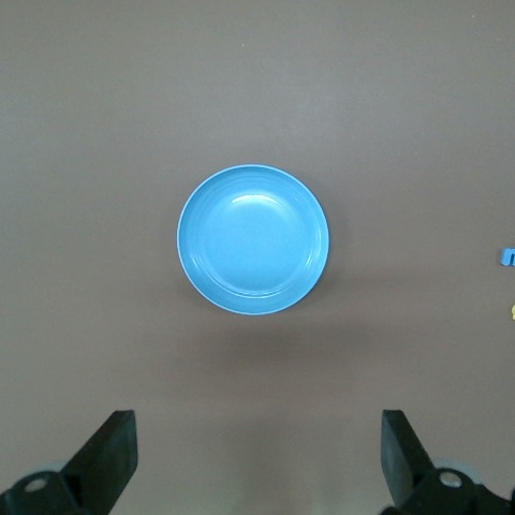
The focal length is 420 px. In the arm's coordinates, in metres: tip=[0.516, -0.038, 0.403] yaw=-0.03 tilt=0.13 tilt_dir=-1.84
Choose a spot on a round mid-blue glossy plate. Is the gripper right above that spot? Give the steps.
Round mid-blue glossy plate: pixel (253, 227)
Where the gripper would land: (288, 243)
Gap right in the image: about -0.046 m
Gap up in the image: about 0.021 m
Image right, in the arm's axes = (cos(yaw), sin(yaw)) = (cos(-0.03), sin(-0.03)) = (1.000, -0.030)
Image up, in the arm's axes = (-sin(yaw), cos(yaw)) = (0.030, 1.000)
Move = gap right * image right + gap up * image up = -0.046 * (1.000, -0.030) + 0.021 * (0.030, 1.000) = (-0.045, 0.022) m
Goal = tip + move = (0.516, -0.038) + (-0.045, 0.022) = (0.471, -0.016) m
Length of the move = sqrt((-0.045)^2 + 0.022^2) = 0.050 m
Lined up (within 0.02 m)? 0.050 >= 0.02, so no
